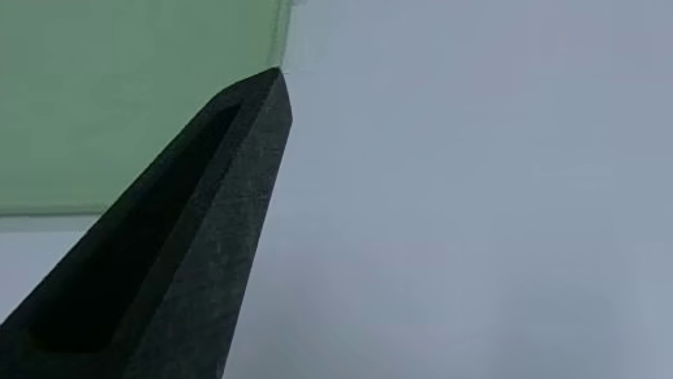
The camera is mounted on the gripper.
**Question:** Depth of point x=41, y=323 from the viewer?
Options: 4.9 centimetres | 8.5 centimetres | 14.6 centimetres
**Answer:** 8.5 centimetres

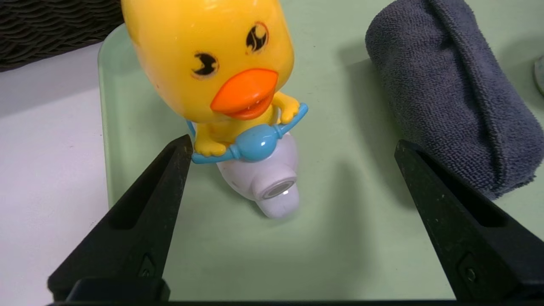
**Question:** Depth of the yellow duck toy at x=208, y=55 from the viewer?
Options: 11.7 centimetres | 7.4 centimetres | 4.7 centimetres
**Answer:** 7.4 centimetres

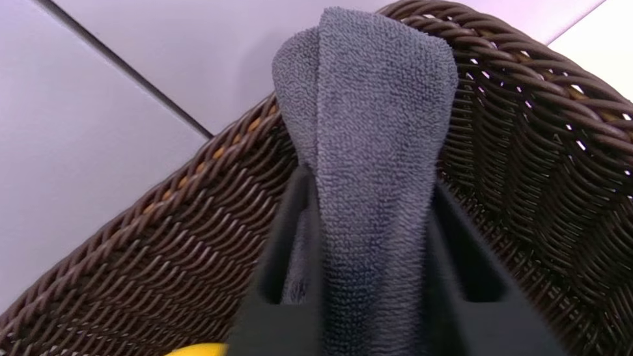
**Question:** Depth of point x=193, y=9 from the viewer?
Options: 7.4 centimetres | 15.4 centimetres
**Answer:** 15.4 centimetres

